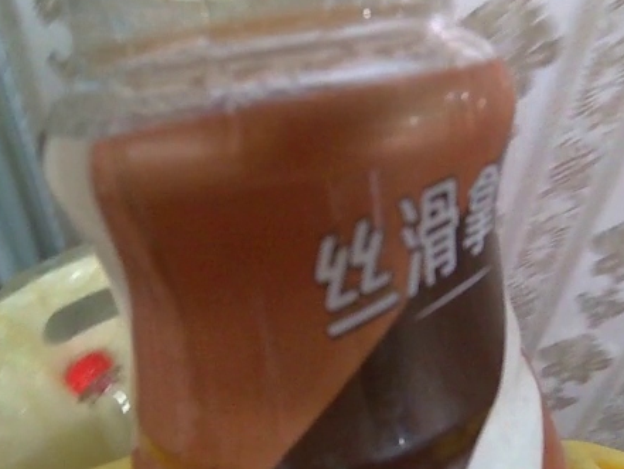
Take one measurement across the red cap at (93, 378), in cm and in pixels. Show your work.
Physical size ~ 2.8 cm
Opposite edges: (81, 356), (100, 392)
Size in pixels = sqrt((100 - 81)**2 + (392 - 356)**2) = 41 px
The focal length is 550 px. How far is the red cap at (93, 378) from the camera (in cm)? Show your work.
Distance from the camera = focal length * physical size / size in pixels = 550 * 2.8 / 41 = 37.6 cm
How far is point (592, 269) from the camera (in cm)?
44.8
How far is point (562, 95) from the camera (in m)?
0.360
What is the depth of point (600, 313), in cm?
47.6
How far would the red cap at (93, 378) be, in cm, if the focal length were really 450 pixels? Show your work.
Distance from the camera = focal length * physical size / size in pixels = 450 * 2.8 / 41 = 30.7 cm
